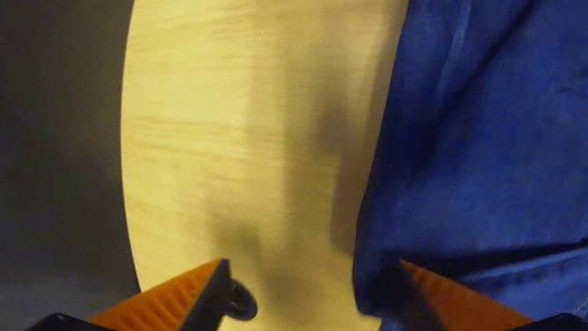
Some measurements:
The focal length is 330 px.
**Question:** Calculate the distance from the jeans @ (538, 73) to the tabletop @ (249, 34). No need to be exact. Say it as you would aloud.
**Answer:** One hundred ninety-five millimetres

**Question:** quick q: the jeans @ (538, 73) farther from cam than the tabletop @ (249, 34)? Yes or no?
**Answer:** No

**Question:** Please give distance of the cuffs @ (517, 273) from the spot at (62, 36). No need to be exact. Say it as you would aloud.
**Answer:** Four hundred seven millimetres

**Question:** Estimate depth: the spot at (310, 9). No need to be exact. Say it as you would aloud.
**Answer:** One hundred ninety millimetres

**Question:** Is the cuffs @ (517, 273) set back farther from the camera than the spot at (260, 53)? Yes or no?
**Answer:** No

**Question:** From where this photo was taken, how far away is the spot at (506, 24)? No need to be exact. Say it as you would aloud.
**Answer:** One hundred thirty-four millimetres

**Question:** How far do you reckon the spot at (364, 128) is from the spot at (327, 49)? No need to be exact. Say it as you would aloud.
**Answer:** Sixty-two millimetres

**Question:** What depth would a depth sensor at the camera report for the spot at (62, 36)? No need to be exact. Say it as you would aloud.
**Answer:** Two hundred nine millimetres

